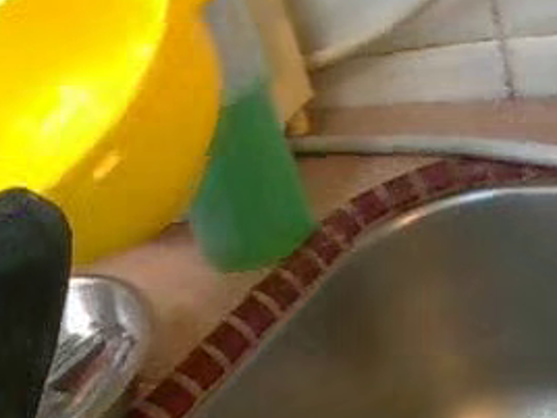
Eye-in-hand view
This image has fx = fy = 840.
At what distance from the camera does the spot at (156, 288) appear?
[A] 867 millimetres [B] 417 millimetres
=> B
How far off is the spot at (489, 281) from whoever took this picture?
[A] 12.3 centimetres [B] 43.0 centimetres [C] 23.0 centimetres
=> B
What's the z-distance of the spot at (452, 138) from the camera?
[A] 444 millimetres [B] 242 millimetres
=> A
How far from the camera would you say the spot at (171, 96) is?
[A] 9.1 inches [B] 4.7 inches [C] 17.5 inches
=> A
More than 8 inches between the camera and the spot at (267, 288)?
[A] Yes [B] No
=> A
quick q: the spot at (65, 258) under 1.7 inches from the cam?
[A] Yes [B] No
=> B
